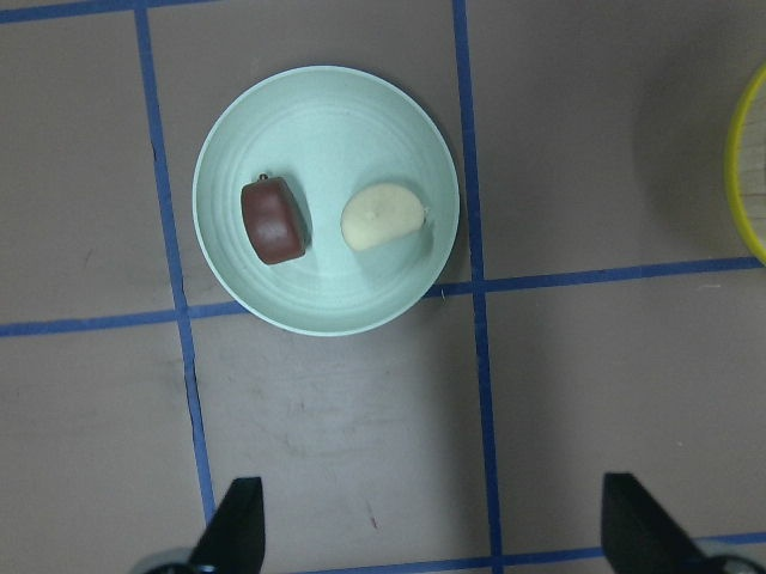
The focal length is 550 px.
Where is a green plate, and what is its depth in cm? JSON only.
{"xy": [330, 128], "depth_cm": 42.9}
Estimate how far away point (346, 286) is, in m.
0.446
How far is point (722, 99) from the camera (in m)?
0.427
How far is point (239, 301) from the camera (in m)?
0.424
